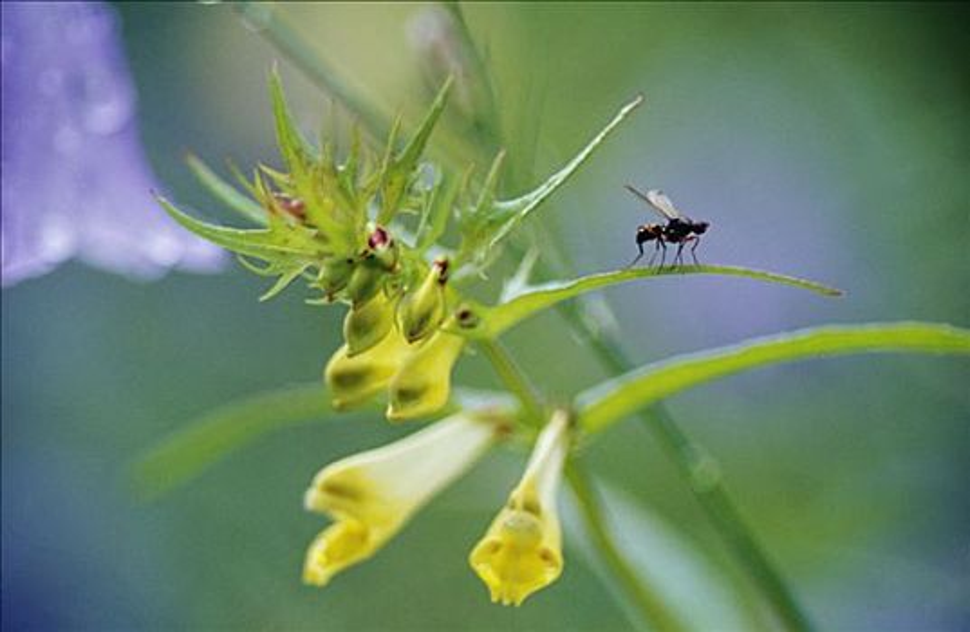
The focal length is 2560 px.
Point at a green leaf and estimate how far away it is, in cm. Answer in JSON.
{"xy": [757, 356], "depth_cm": 14.5}
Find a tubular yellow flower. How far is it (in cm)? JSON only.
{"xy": [528, 524], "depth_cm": 13.9}
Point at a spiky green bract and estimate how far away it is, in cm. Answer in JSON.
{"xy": [519, 208], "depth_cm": 13.4}
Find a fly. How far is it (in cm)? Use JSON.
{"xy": [667, 230], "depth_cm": 14.3}
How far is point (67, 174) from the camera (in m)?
0.18
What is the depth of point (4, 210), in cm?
17.4
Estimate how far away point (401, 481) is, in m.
0.15
